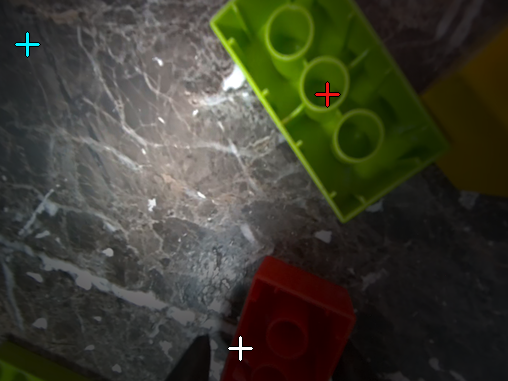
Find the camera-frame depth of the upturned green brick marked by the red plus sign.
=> ~3.1 in
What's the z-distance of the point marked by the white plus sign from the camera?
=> ~3.1 in
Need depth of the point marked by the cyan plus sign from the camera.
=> ~4.5 in
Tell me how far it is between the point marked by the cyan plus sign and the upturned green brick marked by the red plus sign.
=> ~5.0 in
